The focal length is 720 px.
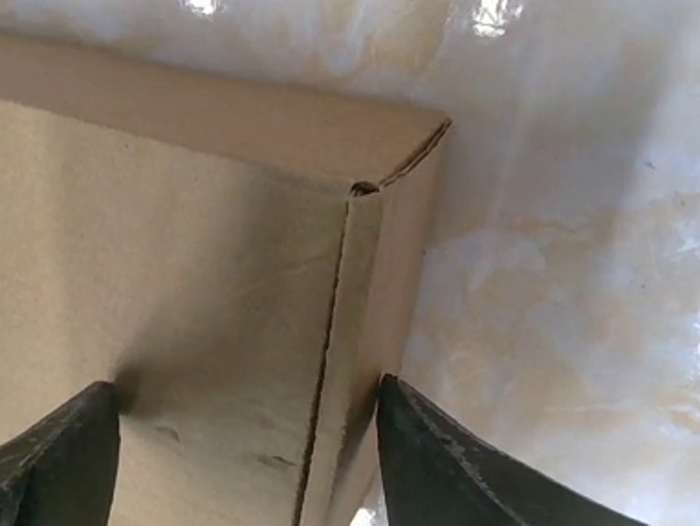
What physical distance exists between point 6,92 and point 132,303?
47 millimetres

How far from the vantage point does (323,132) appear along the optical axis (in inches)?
5.09

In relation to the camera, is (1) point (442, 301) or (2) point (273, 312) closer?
(2) point (273, 312)

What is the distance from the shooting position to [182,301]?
0.126 metres

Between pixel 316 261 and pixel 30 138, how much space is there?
0.193ft

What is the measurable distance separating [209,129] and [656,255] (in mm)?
91

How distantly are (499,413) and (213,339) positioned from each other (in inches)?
3.09

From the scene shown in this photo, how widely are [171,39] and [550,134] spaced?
0.088 m

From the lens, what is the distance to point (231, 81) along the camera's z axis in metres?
0.160

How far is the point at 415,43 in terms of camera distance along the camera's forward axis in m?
0.151

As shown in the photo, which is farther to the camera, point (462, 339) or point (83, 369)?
point (462, 339)

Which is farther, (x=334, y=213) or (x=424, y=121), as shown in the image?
(x=424, y=121)

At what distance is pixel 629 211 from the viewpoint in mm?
148

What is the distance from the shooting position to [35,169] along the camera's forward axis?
0.128 metres

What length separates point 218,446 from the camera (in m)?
0.137

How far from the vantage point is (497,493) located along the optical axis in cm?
8.9

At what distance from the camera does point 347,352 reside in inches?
4.67

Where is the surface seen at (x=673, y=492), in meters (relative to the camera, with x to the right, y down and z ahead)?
(0.072, 0.051, 0.166)

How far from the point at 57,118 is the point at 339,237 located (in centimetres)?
5.5

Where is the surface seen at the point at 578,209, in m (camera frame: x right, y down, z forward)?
(0.046, -0.011, 0.151)

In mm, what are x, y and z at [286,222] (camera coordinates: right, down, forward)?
(-10, -6, 112)

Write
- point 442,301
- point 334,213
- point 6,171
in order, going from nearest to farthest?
1. point 334,213
2. point 6,171
3. point 442,301

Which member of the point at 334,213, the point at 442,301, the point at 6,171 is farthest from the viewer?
the point at 442,301
